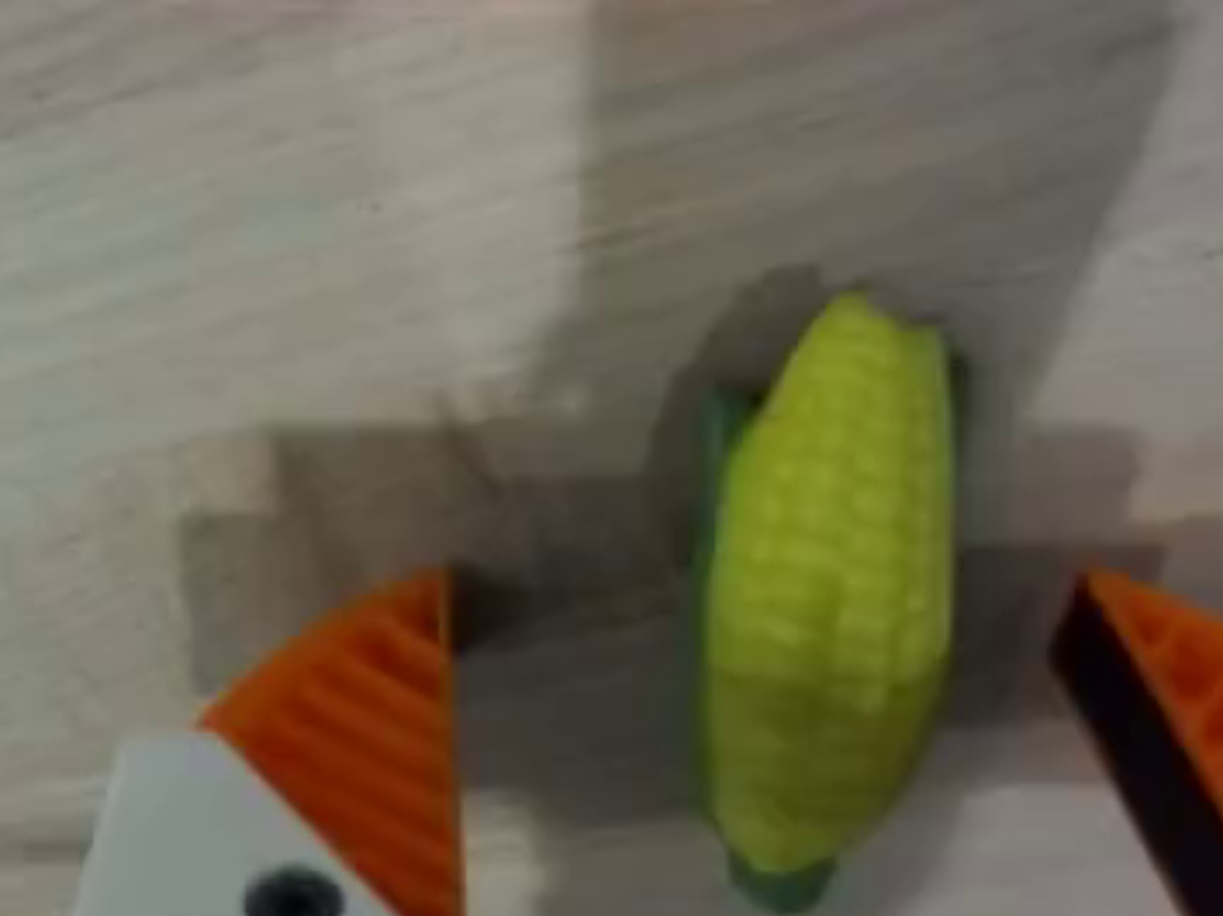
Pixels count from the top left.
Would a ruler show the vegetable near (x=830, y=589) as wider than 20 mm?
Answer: yes
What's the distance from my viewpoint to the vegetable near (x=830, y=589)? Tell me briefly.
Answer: 166 mm, roughly.
